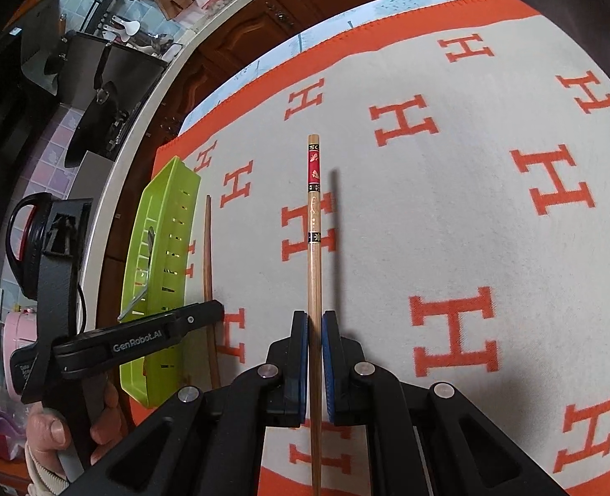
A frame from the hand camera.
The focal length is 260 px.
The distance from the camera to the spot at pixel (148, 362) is 20.2 cm.
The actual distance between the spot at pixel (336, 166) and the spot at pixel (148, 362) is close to 25.1 cm.
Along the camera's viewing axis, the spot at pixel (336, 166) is 18.7 cm out.
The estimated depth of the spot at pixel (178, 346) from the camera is 23.8 cm.
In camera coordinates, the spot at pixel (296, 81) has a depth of 26.1 cm.
